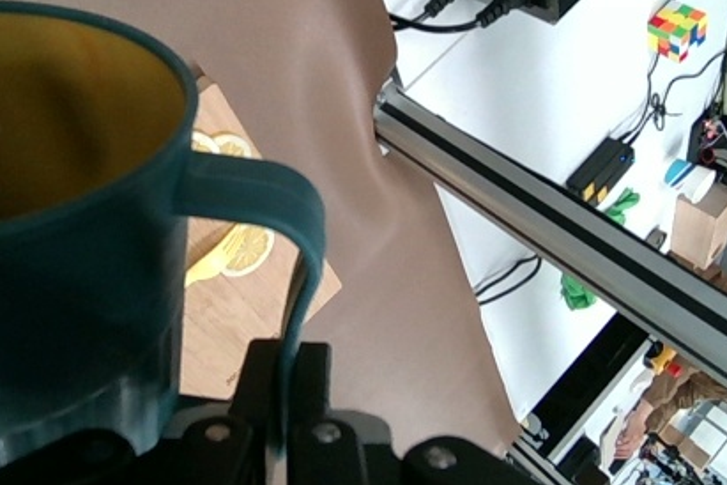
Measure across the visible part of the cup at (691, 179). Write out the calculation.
True span ≈ 8.2 cm
Opposite edges: (669, 166), (708, 189)
Apparent span = sqrt((708 - 669)^2 + (189 - 166)^2) = 45 px
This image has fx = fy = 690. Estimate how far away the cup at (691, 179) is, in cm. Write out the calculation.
Depth = focal length * true span / apparent span = 690 * 8.2 / 45 = 125.7 cm
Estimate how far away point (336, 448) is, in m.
0.114
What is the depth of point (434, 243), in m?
0.861
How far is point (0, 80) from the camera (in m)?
0.155
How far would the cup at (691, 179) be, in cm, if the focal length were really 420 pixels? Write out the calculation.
Depth = focal length * true span / apparent span = 420 * 8.2 / 45 = 76.5 cm
